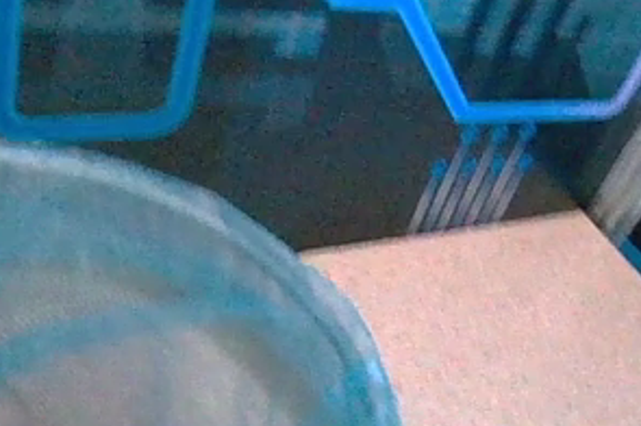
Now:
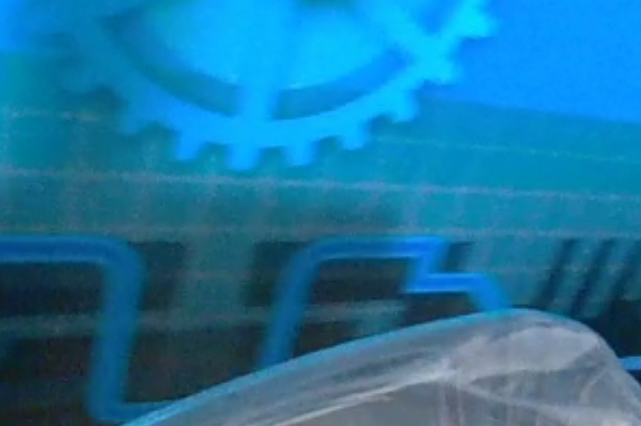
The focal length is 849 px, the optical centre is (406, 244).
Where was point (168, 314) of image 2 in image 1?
[61, 10]
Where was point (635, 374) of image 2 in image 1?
[567, 126]
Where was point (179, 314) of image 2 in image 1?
[74, 11]
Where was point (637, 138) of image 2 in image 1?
out of view
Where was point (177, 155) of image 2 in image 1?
out of view
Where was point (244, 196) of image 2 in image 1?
out of view
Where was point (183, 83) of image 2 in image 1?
out of view
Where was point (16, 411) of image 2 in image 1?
out of view
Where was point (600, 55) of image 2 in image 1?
out of view
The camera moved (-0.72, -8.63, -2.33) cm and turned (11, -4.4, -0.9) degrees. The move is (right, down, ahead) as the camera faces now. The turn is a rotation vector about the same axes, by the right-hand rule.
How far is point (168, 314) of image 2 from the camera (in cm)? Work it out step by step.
Match in image 1: (61, 10)
Lens distortion: small
Without the rotation = (61, 10) rotated by (-11, 4.4, 0.9) degrees = (147, 178)
Parallax in y = 178 − 314 = -136 px
Pixels from centre = 178 − 244 = -66 px
Depth = (focal length × move down − pixels from centre × move ahead) ÷ parallax = (849 × (-8.63) − (-66) × (-2.33)) ÷ (-136) = (-7326.87 − 153.78) ÷ (-136) = -7480.65 ÷ (-136) = 55.0 cm
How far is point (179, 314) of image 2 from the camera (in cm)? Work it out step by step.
Match in image 1: (74, 11)
Lens distortion: small
Without the rotation = (74, 11) rotated by (-11, 4.4, 0.9) degrees = (159, 179)
Parallax in y = 179 − 314 = -135 px
Pixels from centre = 179 − 244 = -65 px
Depth = (focal length × move down − pixels from centre × move ahead) ÷ parallax = (849 × (-8.63) − (-65) × (-2.33)) ÷ (-135) = (-7326.87 − 151.45) ÷ (-135) = -7478.32 ÷ (-135) = 55.4 cm
